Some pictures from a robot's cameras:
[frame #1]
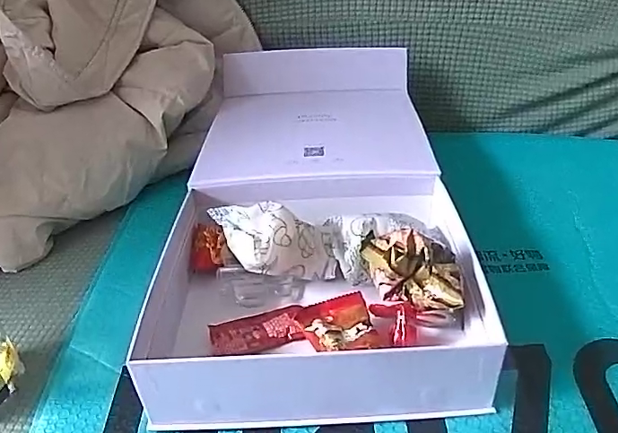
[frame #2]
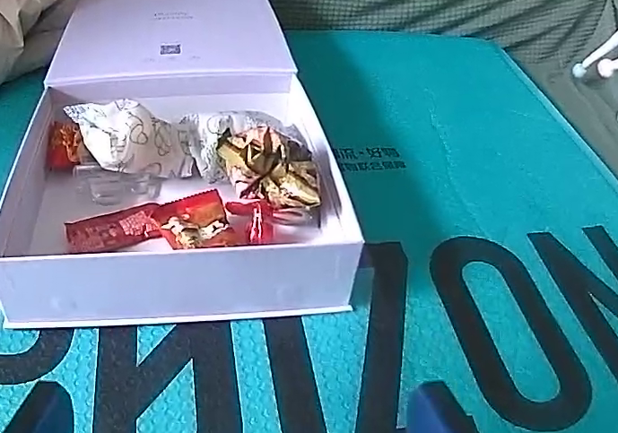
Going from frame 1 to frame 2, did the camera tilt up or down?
down

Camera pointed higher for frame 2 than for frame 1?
no

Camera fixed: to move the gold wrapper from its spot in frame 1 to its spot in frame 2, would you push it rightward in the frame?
no

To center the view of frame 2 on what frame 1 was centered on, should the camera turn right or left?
left

